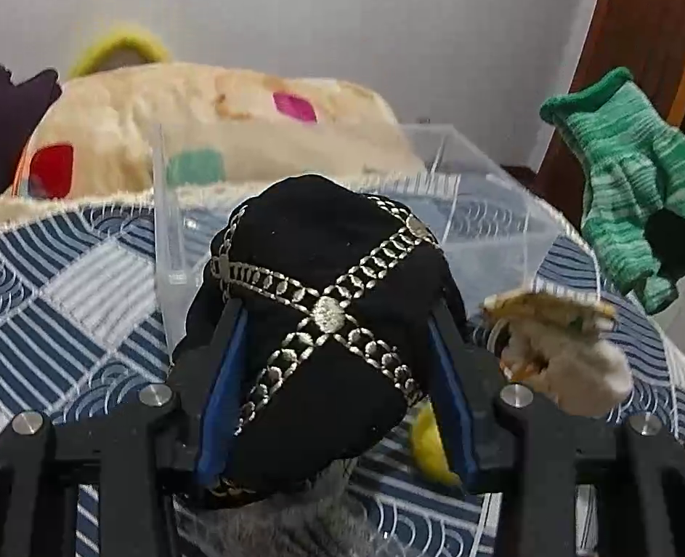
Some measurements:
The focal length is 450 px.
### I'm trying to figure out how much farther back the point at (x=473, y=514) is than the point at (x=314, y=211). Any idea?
Looks like 8 cm.

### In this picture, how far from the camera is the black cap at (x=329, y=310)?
Somewhere near 11 cm.

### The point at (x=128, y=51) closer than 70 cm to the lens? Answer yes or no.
No.

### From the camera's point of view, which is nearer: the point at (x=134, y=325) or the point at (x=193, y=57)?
the point at (x=134, y=325)

